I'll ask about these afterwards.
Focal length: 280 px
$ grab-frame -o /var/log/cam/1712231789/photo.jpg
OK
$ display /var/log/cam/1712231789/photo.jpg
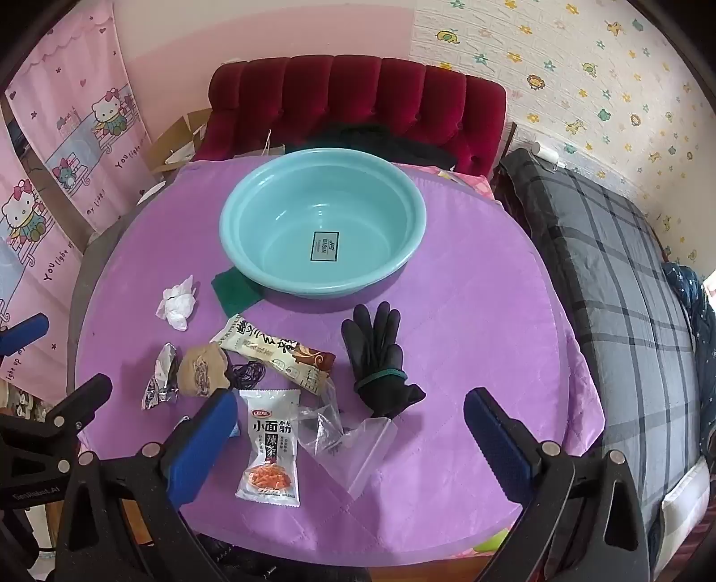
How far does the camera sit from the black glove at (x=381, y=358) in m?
About 0.31 m
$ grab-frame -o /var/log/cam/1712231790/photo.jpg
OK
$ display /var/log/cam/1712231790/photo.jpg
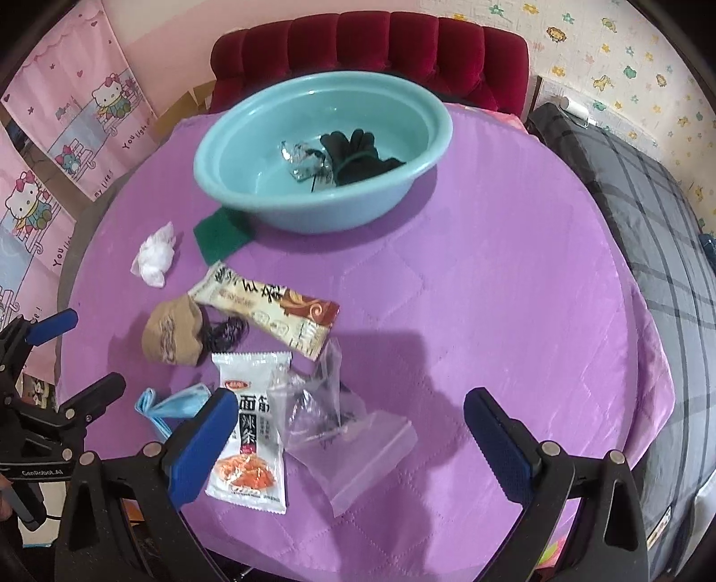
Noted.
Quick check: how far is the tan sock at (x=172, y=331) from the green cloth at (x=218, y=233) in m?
About 0.13 m
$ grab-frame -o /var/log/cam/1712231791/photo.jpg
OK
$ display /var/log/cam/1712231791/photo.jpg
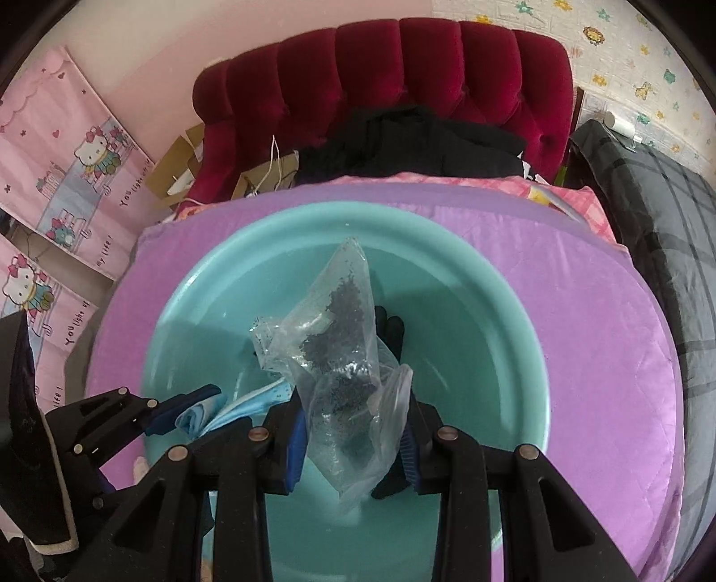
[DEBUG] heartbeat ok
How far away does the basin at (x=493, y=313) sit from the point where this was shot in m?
About 0.14 m
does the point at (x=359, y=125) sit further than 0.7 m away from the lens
No
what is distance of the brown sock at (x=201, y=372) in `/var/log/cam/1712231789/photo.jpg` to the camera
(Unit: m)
About 0.29 m
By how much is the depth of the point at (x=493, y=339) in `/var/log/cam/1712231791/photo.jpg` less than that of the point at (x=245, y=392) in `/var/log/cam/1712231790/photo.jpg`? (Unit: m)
0.07 m
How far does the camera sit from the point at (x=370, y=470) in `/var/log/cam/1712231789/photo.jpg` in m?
About 0.28 m
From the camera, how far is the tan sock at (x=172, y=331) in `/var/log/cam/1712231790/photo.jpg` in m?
About 0.22 m
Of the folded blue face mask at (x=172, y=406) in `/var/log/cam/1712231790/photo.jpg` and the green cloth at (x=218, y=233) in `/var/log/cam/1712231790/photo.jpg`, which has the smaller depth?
The folded blue face mask
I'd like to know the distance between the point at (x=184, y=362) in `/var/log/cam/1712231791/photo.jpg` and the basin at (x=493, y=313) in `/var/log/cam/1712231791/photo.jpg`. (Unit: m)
About 0.22 m
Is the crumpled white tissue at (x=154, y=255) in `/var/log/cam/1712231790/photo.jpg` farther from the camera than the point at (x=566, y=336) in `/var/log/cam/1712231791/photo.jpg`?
Yes
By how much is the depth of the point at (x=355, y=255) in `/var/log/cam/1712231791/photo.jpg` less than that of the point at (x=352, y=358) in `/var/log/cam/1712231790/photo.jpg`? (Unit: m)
0.12 m
